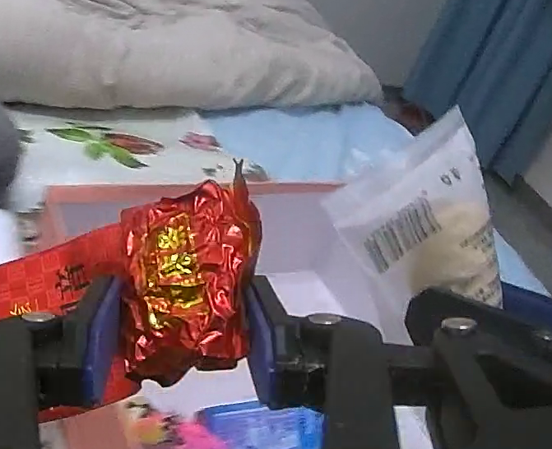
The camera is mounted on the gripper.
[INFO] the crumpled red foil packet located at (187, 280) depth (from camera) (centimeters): 15
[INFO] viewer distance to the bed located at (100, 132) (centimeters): 69
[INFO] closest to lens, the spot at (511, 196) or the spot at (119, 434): spot at (119, 434)
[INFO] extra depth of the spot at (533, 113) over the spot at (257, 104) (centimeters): 136
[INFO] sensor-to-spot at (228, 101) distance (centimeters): 83
